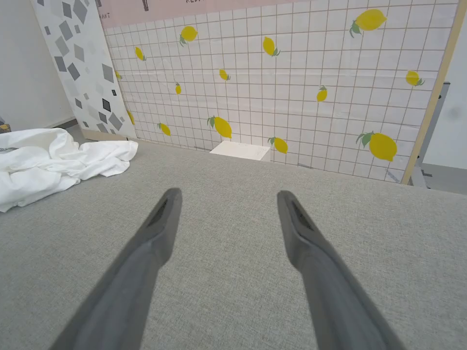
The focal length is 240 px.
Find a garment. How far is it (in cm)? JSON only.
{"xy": [31, 163], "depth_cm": 39.0}
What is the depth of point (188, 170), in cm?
41.6
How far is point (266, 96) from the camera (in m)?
0.86
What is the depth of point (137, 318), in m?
0.06
